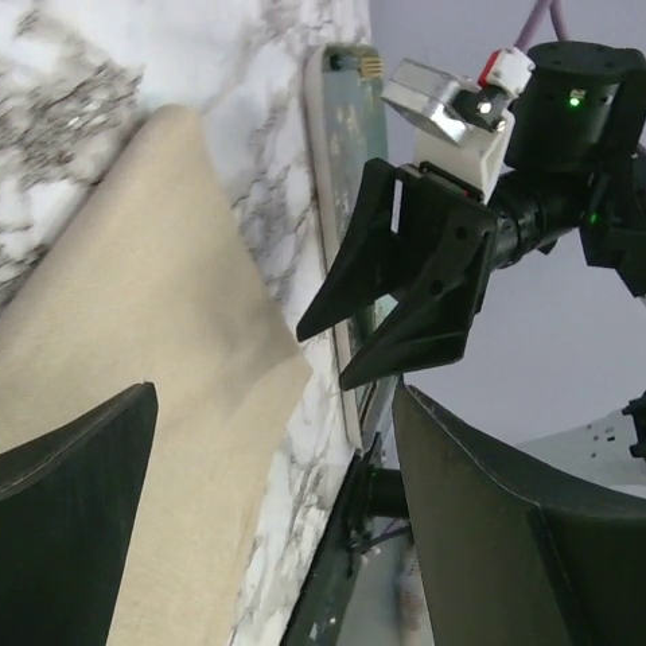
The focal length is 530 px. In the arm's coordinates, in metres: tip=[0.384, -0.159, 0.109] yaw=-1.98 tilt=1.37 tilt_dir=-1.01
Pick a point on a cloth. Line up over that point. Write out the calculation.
Cloth: pixel (147, 292)
Going straight down, the gripper lands at: (17, 390)
Gap right in the picture: about 0.070 m
Gap up in the picture: about 0.044 m
Picture right, in the arm's axes = (cos(yaw), sin(yaw)) = (cos(-1.98), sin(-1.98)) = (-0.398, -0.917)
Picture up, in the arm's axes = (-sin(yaw), cos(yaw)) = (0.917, -0.398)
Move = gap right * picture right + gap up * picture up = 0.070 * (-0.398, -0.917) + 0.044 * (0.917, -0.398) = (0.012, -0.082) m
New position = tip + move = (0.384, -0.159) + (0.012, -0.082) = (0.396, -0.241) m
Distance to move = sqrt(0.012^2 + (-0.082)^2) = 0.083 m
Lined up to begin with (within 0.02 m)? 0.083 >= 0.02, so no
